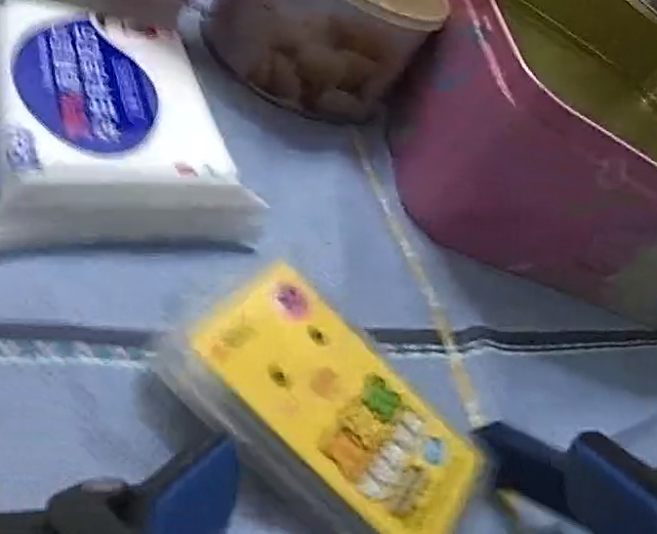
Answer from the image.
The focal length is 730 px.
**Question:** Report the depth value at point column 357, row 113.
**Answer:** 10.5 in.

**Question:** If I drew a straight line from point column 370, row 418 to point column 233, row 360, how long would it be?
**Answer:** 1.4 in.

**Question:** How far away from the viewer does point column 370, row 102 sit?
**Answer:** 10.5 in.

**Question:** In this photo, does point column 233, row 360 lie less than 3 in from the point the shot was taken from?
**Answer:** Nope.

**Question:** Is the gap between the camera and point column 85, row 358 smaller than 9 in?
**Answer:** Yep.

